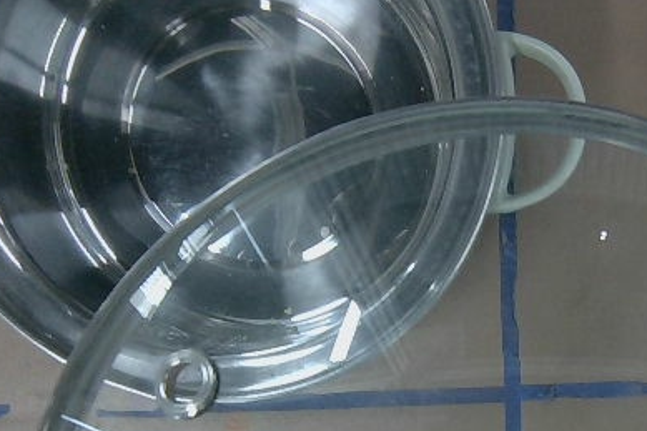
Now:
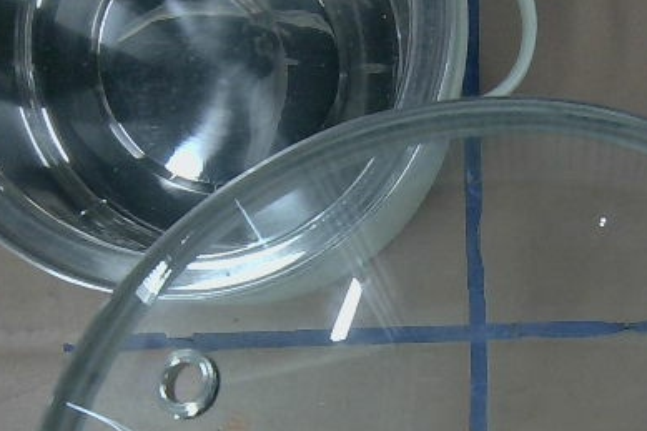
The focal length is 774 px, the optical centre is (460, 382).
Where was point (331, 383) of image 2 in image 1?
out of view
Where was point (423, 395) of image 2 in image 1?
out of view
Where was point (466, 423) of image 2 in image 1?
out of view
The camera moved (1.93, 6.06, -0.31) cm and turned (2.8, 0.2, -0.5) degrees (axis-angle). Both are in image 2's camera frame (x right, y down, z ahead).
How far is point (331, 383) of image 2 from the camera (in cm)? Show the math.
In image 1: out of view, so can't triangulate
Estimated depth ≈ 47.0 cm
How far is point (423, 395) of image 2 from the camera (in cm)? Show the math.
In image 1: out of view, so can't triangulate
Estimated depth ≈ 47.3 cm
